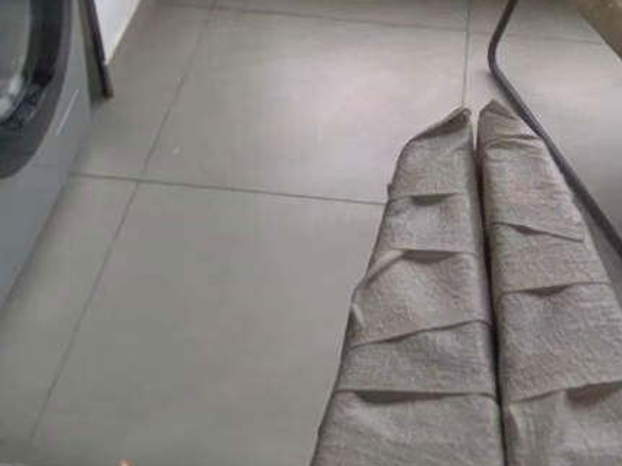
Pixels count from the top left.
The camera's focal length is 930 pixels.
the spot at pixel x=348, y=143 depth estimate (m): 1.76
d(the spot at pixel x=306, y=162, the spot at pixel x=348, y=143) (m): 0.11
farther target (the spot at pixel x=306, y=162, the spot at pixel x=520, y=16): spot at pixel x=520, y=16
the spot at pixel x=215, y=137 observed depth (m): 1.77
greater camera distance (the spot at pixel x=472, y=10, the spot at pixel x=277, y=388): spot at pixel x=472, y=10
distance the spot at pixel x=520, y=16 to the spot at pixel x=277, y=388 (m): 1.07
distance the spot at pixel x=162, y=133 to the spot at pixel x=472, y=10 (m): 0.76
the spot at pixel x=162, y=133 z distance from camera (m): 1.77
